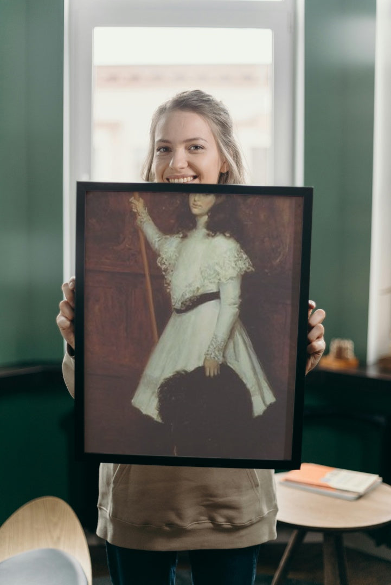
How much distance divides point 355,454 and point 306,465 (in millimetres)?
542

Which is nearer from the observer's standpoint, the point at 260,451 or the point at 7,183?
the point at 260,451

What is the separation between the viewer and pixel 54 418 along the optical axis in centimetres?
262

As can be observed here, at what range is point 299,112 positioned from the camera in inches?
104

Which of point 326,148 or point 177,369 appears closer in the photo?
point 177,369

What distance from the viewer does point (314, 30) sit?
2596 millimetres

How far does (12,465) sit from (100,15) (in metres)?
2.01

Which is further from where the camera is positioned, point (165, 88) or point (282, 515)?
point (165, 88)

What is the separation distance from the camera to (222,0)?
2621 mm

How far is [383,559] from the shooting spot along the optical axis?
2.51 m

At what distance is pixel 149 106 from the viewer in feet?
8.86

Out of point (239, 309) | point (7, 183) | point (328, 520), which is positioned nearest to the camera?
point (239, 309)

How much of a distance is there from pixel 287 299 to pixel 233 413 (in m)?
0.21

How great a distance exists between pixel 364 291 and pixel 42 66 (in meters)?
1.74

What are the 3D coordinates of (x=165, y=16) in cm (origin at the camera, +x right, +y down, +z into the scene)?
(-13, -123, 262)

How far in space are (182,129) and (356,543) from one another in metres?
2.16

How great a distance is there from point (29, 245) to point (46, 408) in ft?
2.39

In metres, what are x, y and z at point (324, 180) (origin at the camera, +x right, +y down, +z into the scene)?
(0.58, -0.51, 2.67)

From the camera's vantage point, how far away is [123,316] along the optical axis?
0.99 m

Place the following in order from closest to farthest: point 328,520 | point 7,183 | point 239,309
point 239,309, point 328,520, point 7,183

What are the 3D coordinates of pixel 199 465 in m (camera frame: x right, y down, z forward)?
(0.01, 0.29, 0.99)

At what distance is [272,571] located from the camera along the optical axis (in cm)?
252

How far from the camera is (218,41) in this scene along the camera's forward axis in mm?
2660
